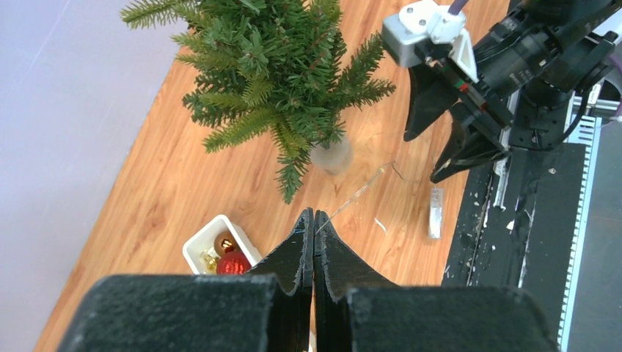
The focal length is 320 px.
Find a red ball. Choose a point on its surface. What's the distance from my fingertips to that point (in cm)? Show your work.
Where the fingertips would meet: pixel (313, 216), depth ≈ 14.9 cm
Red ball: pixel (234, 265), depth ≈ 50.1 cm
Forward = object depth - fingertip depth = 50.1 - 14.9 = 35.2 cm
Right of the fingertips ≈ -12.9 cm
Down from the fingertips ≈ 12.0 cm
Straight-line distance = √(forward² + right² + down²) = √(35.2² + (-12.9)² + 12.0²) = 39.4 cm
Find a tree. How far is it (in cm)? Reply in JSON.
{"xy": [266, 44], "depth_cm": 23.7}
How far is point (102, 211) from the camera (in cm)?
69.6
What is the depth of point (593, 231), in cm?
44.5
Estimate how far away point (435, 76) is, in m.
0.32
